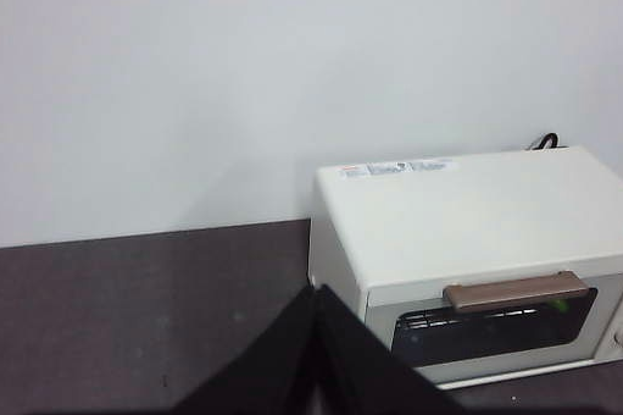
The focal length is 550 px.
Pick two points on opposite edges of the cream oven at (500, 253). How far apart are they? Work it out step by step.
Actual span ≈ 26.6 cm
Endpoints: (493, 154), (510, 377)
Apparent span = √((510 − 493)² + (377 − 154)²) = 224 px
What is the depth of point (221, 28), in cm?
72.7
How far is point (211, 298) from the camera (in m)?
0.764
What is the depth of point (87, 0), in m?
0.679
